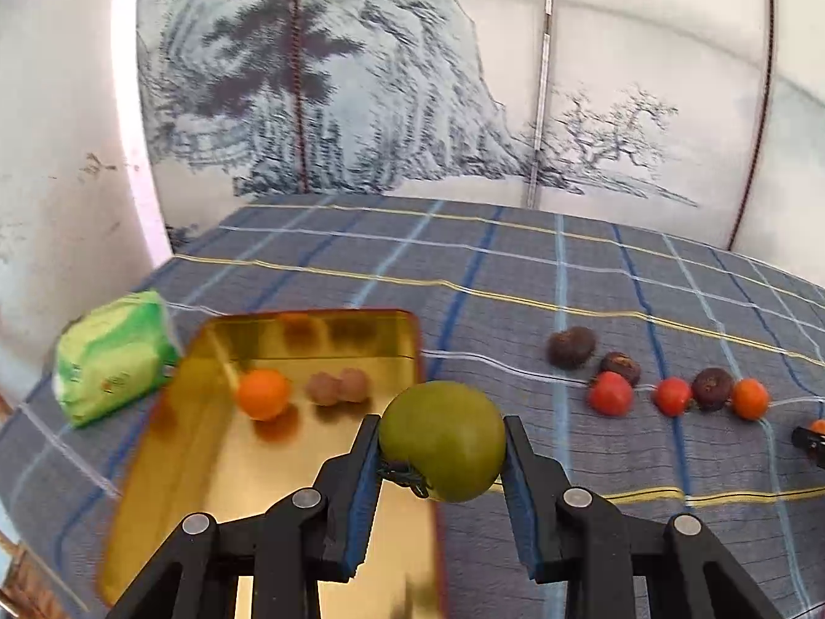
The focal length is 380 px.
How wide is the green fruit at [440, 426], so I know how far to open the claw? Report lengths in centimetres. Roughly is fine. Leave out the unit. 4
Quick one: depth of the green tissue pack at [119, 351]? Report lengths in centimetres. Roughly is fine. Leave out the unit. 23
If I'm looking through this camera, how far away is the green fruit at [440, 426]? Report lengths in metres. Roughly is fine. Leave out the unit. 0.10
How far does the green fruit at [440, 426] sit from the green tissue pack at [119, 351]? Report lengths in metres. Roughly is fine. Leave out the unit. 0.30
